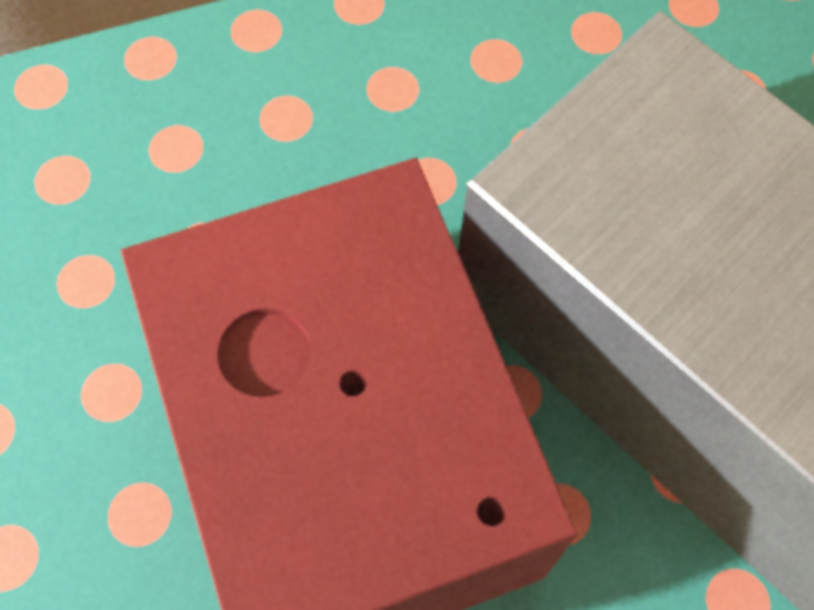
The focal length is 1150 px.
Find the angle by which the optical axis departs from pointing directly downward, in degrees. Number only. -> 22
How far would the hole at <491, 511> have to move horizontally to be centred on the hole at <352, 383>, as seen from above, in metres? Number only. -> 0.043
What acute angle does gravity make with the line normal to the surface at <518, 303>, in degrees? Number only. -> 90
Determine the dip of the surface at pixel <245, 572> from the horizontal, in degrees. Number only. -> 0
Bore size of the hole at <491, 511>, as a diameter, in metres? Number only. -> 0.007
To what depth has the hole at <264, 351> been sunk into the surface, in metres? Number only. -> 0.004
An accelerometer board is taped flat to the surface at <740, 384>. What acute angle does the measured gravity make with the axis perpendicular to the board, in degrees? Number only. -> 0
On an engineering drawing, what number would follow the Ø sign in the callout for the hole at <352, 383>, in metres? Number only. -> 0.006
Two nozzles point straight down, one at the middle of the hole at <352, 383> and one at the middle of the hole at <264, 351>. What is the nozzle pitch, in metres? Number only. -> 0.022
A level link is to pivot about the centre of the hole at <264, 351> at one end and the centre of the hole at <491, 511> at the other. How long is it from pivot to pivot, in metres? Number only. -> 0.064
